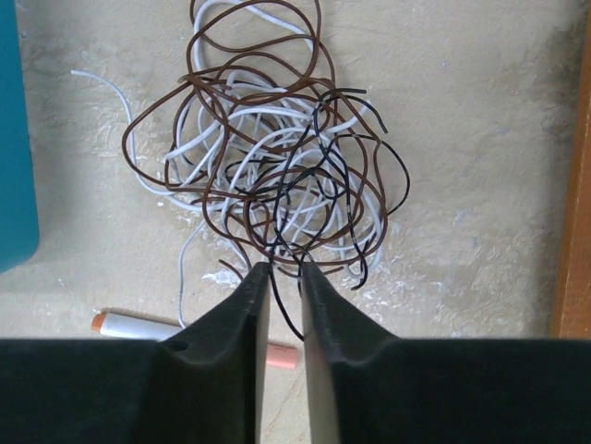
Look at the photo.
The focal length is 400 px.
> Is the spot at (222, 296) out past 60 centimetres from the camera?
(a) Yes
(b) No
b
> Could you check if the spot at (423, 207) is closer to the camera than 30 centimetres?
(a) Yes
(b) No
a
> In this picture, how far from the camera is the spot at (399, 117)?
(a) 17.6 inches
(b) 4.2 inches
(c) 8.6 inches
c
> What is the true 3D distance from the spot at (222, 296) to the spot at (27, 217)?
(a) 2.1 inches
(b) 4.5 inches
b
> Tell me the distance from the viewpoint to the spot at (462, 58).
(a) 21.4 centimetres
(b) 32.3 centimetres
a
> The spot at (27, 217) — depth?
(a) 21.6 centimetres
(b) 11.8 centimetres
a
